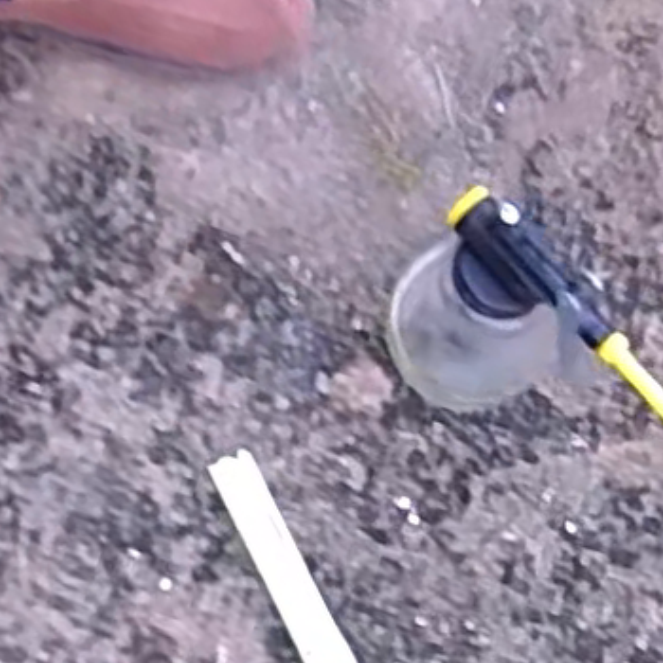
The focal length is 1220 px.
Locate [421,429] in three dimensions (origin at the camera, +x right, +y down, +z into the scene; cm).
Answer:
(4.3, 4.6, 59.0)

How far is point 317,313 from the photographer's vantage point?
60.5cm

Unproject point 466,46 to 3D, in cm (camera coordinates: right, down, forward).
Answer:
(7.3, -15.3, 64.2)

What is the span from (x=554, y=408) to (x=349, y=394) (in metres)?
0.098

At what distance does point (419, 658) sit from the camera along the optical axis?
566 mm

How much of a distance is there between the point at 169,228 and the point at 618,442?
0.798ft

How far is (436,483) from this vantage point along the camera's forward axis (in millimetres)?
584

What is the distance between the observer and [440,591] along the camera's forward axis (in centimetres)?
57.3

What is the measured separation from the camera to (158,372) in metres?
0.599

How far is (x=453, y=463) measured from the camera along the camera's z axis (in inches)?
23.07

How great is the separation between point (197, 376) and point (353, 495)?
0.094 m

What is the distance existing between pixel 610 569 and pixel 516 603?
4.7cm

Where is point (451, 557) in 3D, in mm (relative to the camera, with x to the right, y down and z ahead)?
(56, 103, 576)

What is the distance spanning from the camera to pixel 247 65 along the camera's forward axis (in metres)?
0.614

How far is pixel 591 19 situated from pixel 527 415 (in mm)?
218

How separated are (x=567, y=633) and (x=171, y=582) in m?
0.181

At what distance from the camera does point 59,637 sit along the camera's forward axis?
567 millimetres

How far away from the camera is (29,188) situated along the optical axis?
0.620 m
